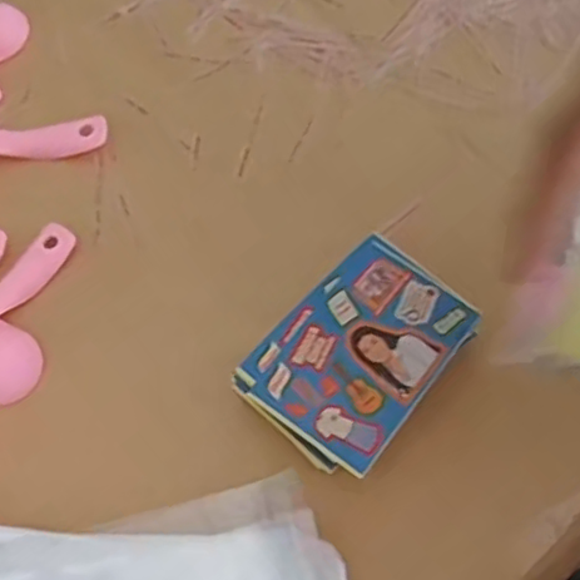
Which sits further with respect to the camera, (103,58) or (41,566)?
(103,58)

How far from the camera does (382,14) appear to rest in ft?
1.382

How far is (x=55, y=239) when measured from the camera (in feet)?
1.229

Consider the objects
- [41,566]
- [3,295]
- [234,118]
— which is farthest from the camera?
[234,118]

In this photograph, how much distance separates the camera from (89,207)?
38.6cm

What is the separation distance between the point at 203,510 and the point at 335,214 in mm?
162

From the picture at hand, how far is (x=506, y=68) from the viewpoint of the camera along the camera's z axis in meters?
0.401

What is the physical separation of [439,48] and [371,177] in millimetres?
87

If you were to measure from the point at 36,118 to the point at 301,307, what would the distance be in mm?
189

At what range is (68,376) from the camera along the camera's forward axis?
0.352m

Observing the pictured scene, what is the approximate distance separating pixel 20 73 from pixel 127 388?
19.3 centimetres

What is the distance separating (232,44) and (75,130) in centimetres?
9.6

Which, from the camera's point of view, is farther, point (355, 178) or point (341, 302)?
point (355, 178)

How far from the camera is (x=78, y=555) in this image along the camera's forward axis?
0.302 metres

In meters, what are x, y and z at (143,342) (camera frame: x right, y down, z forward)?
(-0.069, 0.026, 0.358)

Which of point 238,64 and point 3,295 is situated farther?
point 238,64

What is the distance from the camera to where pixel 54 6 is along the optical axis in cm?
44.4

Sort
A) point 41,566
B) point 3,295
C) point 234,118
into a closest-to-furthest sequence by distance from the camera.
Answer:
point 41,566 < point 3,295 < point 234,118

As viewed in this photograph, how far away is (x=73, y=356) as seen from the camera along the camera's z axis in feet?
1.167

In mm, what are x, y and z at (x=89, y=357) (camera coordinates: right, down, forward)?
(-94, 33, 355)

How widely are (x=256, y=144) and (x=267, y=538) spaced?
203mm

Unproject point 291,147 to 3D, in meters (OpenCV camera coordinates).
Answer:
(0.002, -0.073, 0.393)

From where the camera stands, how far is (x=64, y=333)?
359 mm
